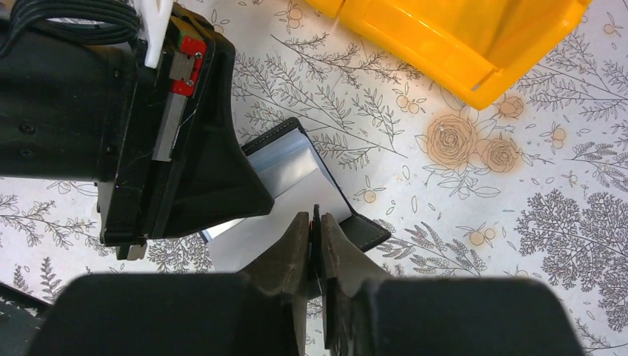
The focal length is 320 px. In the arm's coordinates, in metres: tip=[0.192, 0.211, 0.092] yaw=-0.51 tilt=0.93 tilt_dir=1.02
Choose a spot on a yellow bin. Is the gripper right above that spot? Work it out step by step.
Yellow bin: pixel (489, 44)
Spot straight below the gripper: (311, 213)
Offset right in the picture ≈ 0.143 m
Offset up in the picture ≈ 0.132 m
Picture right, in the arm's axes = (cos(yaw), sin(yaw)) = (cos(-0.51), sin(-0.51)) = (0.873, -0.488)
Picture up, in the arm's axes = (-sin(yaw), cos(yaw)) = (0.488, 0.873)
Move = offset right · picture right + offset up · picture up = 0.143 · (0.873, -0.488) + 0.132 · (0.488, 0.873) = (0.189, 0.045) m
Goal = tip + move = (0.192, 0.211) + (0.189, 0.045) = (0.381, 0.256) m
Length of the move = √(0.189² + 0.045²) = 0.194 m
Lined up (within 0.02 m)? 0.194 ≥ 0.02, so no
